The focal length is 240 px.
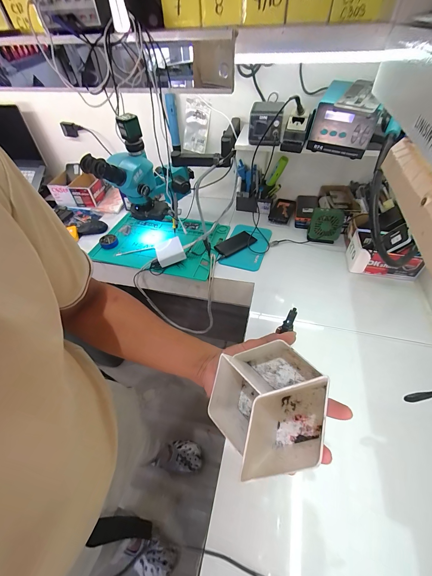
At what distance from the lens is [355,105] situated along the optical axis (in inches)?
21.62

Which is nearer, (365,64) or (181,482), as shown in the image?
(365,64)

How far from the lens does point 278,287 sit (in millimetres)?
845

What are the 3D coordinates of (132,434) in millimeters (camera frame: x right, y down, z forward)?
(-173, 303, 505)

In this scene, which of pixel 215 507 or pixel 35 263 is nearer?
pixel 35 263

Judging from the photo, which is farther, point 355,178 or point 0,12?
point 355,178

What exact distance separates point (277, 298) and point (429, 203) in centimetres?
63.4

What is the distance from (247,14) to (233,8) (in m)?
0.032

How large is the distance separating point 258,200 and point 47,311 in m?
0.878

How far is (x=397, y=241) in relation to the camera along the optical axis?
0.633m

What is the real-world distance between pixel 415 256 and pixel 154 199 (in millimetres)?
771

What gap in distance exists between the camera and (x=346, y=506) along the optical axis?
408 mm

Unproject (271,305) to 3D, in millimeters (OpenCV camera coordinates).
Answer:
(202, 63, 879)

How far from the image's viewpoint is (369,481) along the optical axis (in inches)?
16.78

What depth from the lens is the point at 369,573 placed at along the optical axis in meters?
0.353

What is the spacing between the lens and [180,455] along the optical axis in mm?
1068

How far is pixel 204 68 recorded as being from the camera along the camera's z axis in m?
0.814

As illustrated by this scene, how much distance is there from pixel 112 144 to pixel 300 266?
858 millimetres

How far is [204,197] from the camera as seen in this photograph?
1088 millimetres

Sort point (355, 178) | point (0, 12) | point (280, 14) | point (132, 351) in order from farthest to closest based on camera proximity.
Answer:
point (355, 178) > point (0, 12) > point (280, 14) > point (132, 351)

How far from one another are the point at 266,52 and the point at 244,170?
0.435 meters

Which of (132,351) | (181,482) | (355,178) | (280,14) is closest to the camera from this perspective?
(132,351)

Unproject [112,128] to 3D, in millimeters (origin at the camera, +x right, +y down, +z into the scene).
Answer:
(-393, -606, 926)
